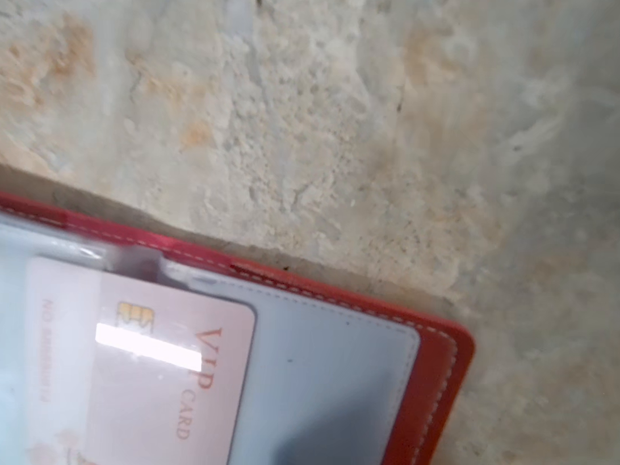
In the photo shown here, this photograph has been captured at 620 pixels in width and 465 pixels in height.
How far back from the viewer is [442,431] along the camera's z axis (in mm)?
95

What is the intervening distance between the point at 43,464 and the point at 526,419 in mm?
131

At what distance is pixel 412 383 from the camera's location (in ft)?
0.30

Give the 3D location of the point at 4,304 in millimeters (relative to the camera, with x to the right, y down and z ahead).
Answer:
(-79, 17, 91)

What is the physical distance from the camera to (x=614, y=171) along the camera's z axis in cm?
8.6

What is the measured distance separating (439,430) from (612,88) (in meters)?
0.08

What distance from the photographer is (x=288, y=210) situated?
0.300ft

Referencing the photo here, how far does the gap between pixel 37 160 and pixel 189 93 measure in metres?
0.04

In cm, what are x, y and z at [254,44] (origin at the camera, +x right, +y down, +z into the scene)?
(-1.3, -3.8, 8.7)

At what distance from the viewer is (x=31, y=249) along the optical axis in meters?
0.09

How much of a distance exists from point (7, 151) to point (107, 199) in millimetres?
29

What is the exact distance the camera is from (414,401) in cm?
9.4

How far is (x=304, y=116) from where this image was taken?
0.09 meters

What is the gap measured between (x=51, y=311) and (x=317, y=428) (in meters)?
0.07

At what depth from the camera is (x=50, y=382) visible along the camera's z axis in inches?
3.69

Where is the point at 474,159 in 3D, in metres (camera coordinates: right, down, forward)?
(0.035, -0.014, 0.088)

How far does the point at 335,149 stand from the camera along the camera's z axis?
89 mm
